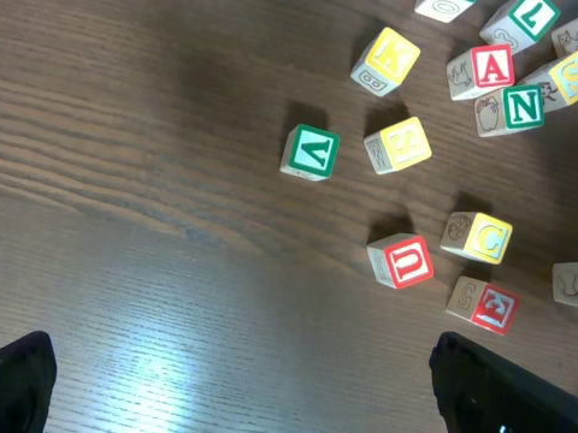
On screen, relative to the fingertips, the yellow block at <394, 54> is higher.
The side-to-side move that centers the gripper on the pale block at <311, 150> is 4.8 centimeters right.
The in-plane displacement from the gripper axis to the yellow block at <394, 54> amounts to 10.6 centimeters right and 5.5 centimeters up.
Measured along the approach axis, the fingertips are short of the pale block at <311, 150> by 18.5 centimeters.
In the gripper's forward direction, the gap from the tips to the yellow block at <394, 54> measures 21.8 centimeters.
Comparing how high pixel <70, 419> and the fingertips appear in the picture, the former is lower.
